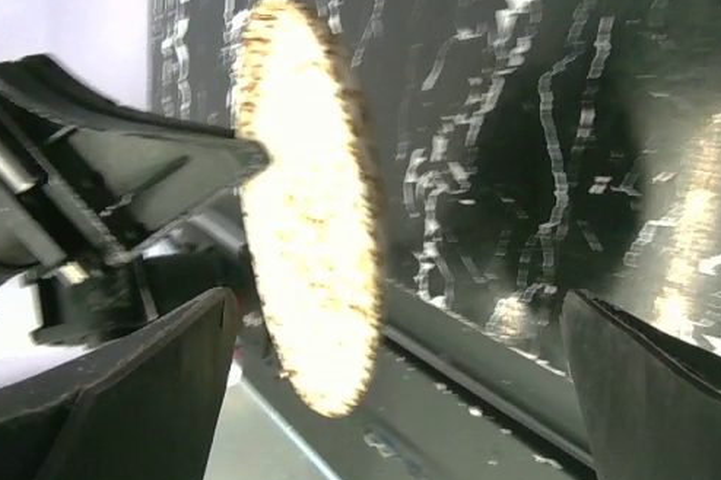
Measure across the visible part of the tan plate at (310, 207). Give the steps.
Actual size: about 16.9 cm
Edge pixels: (295, 1), (328, 414)
Size in pixels = sqrt((328 - 295)^2 + (414 - 1)^2) = 414 px
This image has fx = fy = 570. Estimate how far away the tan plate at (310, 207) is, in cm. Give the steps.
Distance = focal length * actual size / size in pixels = 570 * 16.9 / 414 = 23.3 cm
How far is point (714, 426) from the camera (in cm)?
7.5
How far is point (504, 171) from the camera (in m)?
0.281
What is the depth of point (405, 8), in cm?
32.7
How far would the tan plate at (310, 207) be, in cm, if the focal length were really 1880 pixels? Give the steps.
Distance = focal length * actual size / size in pixels = 1880 * 16.9 / 414 = 76.7 cm
